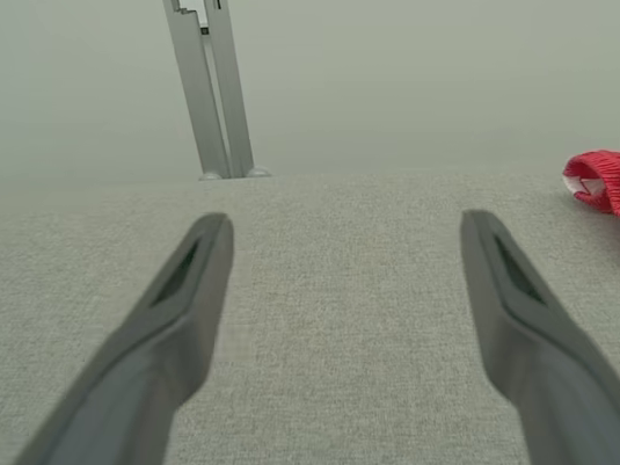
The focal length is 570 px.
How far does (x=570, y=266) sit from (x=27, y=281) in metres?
0.340

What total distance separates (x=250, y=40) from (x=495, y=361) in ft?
2.305

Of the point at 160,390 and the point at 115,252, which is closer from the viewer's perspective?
the point at 160,390

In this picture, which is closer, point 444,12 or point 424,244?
point 424,244

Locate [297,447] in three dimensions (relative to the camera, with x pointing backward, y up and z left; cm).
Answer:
(-25.2, -9.1, 0.5)

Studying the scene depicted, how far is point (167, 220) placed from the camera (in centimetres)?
43.5

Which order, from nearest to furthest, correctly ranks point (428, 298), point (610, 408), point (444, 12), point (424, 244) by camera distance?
point (610, 408) < point (428, 298) < point (424, 244) < point (444, 12)

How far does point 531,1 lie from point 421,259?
48.7 centimetres

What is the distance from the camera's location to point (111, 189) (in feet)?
1.681

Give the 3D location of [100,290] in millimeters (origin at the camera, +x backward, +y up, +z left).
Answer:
(-359, -35, 129)

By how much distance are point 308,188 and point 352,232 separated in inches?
3.61

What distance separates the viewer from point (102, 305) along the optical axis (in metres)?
0.346

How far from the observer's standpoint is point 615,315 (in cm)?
29.7

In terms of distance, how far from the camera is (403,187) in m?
0.456

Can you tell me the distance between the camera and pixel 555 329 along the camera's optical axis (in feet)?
0.261

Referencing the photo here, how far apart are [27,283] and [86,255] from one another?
0.041 metres

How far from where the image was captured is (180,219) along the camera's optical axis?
0.437 meters

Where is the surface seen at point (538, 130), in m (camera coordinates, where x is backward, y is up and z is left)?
(-0.762, 0.139, -0.311)

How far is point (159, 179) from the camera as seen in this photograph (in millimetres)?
839

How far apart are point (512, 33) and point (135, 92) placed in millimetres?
505

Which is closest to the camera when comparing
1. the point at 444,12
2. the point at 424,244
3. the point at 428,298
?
the point at 428,298

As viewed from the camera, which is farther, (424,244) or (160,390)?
(424,244)

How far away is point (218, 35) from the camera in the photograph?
729 millimetres
